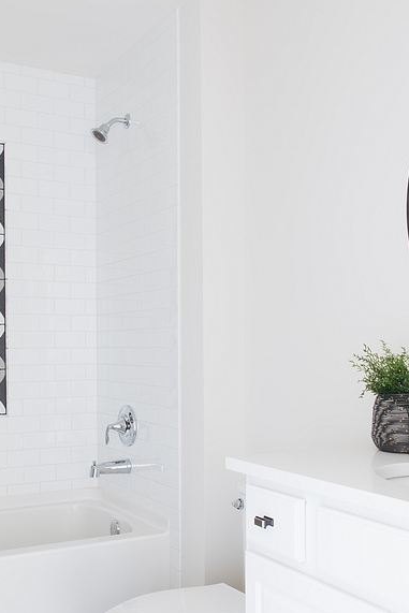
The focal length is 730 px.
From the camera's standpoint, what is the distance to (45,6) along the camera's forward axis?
118 inches

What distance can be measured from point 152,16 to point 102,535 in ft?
7.51

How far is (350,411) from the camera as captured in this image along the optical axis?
2.26 metres

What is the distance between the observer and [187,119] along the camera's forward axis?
292cm

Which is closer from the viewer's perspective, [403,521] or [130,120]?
[403,521]

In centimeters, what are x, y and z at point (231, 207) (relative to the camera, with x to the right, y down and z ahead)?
(10, -38, 285)

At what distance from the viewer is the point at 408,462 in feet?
5.67

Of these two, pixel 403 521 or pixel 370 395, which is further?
pixel 370 395

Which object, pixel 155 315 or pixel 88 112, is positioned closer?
pixel 155 315

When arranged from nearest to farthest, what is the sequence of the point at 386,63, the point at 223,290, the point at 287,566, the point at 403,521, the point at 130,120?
the point at 403,521
the point at 287,566
the point at 386,63
the point at 223,290
the point at 130,120

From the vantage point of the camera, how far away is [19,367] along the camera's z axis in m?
3.50

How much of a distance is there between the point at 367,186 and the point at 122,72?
5.53 feet

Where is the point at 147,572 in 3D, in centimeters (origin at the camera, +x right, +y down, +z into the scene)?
(-23, 107, 285)

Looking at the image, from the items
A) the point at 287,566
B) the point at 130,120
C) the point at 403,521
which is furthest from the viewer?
the point at 130,120

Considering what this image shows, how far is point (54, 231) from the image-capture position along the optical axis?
3.64m

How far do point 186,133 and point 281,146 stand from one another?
0.45 meters

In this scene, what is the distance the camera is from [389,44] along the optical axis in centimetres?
219

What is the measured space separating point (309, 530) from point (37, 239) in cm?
243

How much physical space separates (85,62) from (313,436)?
2.19 metres

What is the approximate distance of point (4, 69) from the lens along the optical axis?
3551mm

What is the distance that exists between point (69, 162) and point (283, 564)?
259cm

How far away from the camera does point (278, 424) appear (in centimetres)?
260

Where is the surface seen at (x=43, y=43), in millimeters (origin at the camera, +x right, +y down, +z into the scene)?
(-729, -1183, 3334)
